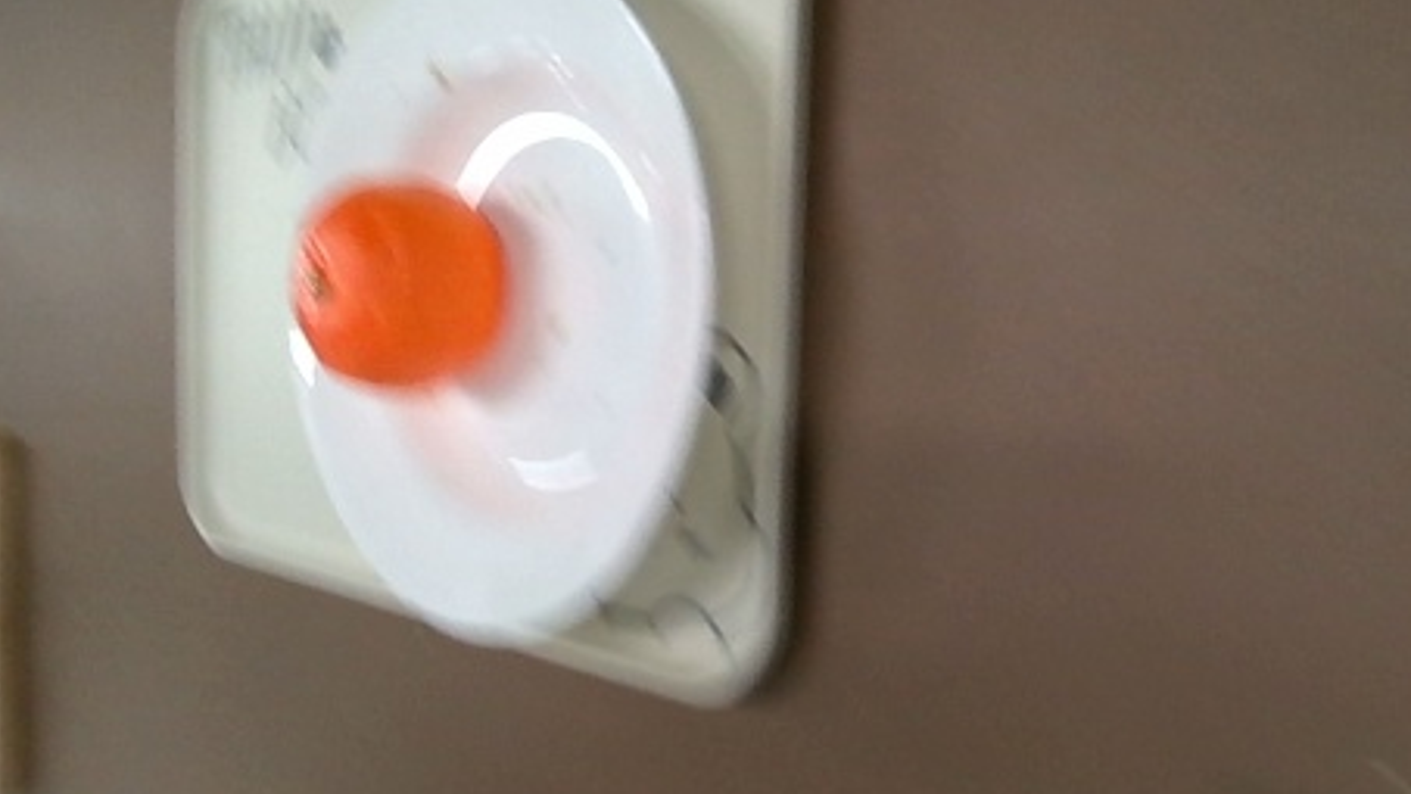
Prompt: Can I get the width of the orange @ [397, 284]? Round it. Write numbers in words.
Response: Seven centimetres.

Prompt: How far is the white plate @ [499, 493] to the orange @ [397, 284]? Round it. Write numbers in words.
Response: Nine centimetres.

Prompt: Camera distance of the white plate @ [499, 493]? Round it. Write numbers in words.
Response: Forty-five centimetres.

